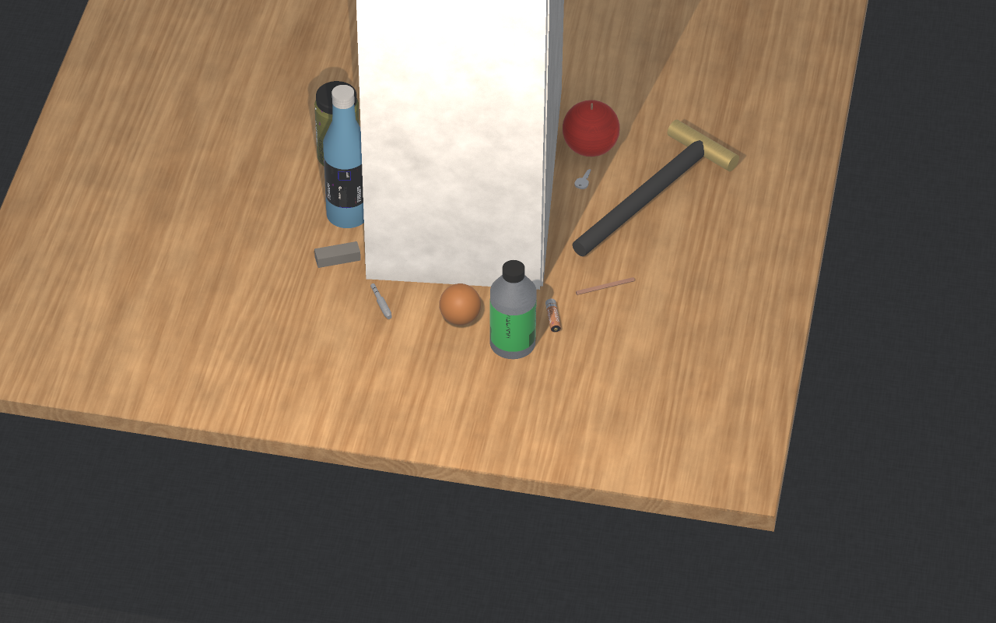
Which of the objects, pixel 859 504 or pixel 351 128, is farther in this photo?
pixel 859 504

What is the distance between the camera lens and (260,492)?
4.996 m

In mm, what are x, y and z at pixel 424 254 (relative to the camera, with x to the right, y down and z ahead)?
(-100, -78, 4413)

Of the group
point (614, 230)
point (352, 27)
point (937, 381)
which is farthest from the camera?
point (937, 381)

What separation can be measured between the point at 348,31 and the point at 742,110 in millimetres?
598

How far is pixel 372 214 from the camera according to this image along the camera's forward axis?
4365mm

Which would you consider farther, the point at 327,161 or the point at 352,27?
the point at 352,27

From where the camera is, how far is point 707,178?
15.077 feet

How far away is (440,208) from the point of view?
434.6cm

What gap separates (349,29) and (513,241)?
1.921 ft

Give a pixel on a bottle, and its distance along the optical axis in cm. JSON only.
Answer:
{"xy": [343, 162], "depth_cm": 443.1}

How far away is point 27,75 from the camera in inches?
221.90

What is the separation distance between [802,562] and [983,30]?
1.264 metres

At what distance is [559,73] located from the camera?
4.573 meters

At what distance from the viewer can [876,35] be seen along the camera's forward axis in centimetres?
571.8

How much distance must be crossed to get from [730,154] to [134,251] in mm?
850

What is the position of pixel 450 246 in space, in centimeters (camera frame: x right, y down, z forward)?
(-6.5, -8.8, 439.8)

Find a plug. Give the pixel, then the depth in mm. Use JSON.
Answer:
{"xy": [381, 302], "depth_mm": 4414}

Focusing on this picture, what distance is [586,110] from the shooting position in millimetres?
4581
